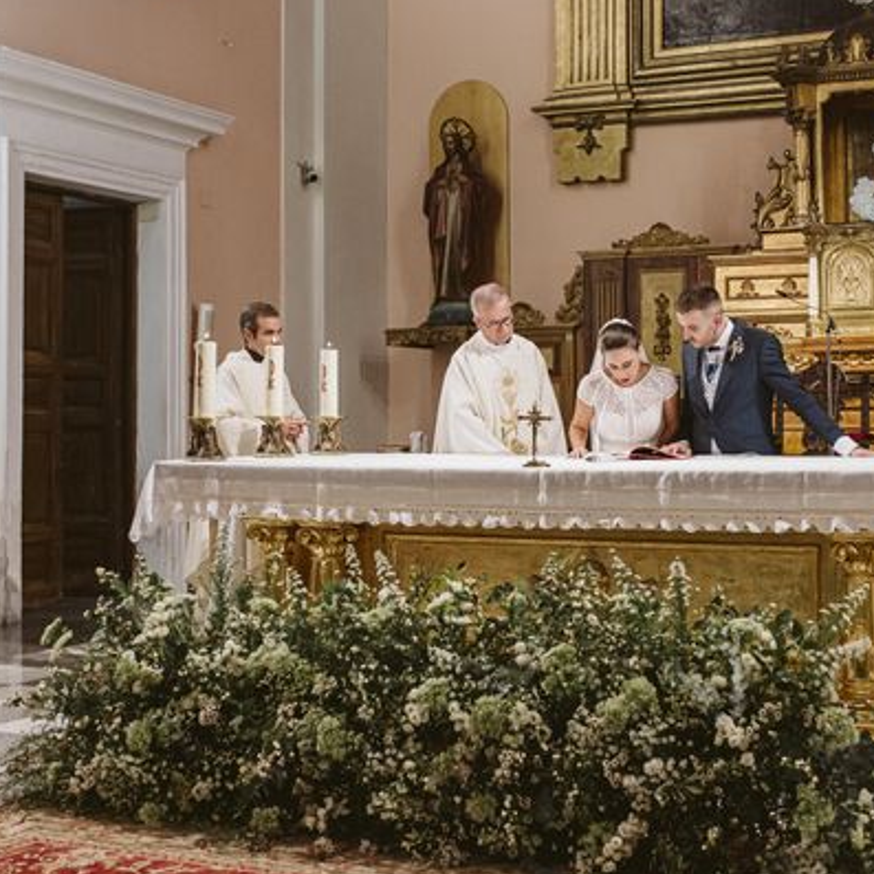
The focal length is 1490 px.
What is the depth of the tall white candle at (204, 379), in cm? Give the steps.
Endpoints: (206, 339), (204, 418)
Real span ≈ 32.4 cm
Span in pixels = √((206 - 204)² + (418 - 339)²) = 79 px
Distance from the camera = focal length · real span / span in pixels = 1490 · 32.4 / 79 = 611.1 cm
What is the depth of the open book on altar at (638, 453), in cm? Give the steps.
Endpoints: (586, 453), (690, 453)
Real span ≈ 39.5 cm
Span in pixels = 690 - 586 = 104 px
Distance from the camera = focal length · real span / span in pixels = 1490 · 39.5 / 104 = 565.9 cm
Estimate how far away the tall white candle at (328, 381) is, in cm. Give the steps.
Endpoints: (329, 343), (329, 419)
Real span ≈ 32.5 cm
Span in pixels = 419 - 343 = 76 px
Distance from the camera = focal length · real span / span in pixels = 1490 · 32.5 / 76 = 637.2 cm
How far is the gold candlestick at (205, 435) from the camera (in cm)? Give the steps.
Endpoints: (205, 417), (205, 459)
Real span ≈ 17.0 cm
Span in pixels = 459 - 417 = 42 px
Distance from the camera = focal length · real span / span in pixels = 1490 · 17.0 / 42 = 603.1 cm
